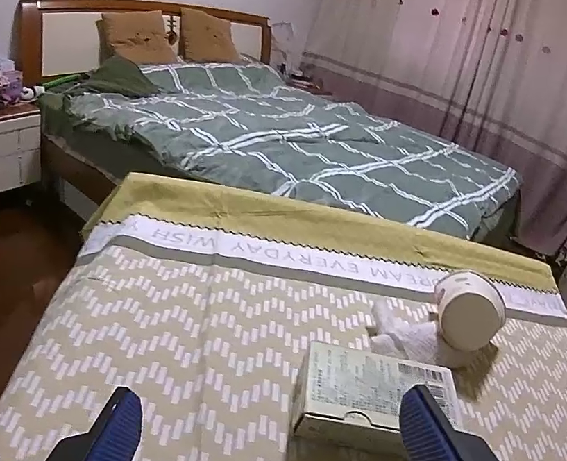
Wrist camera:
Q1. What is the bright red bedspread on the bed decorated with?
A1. It's green, with white stripes.

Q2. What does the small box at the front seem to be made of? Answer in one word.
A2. Cardboard

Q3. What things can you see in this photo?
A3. There is a bed with pillows, curtains, a nightstand, and a covered surface holding a small box, a cup and a crumpled white item.

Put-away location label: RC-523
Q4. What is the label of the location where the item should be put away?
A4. The item should be put away at location RC-523.

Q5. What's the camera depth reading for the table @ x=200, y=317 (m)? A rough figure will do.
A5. Close to 0.3m.

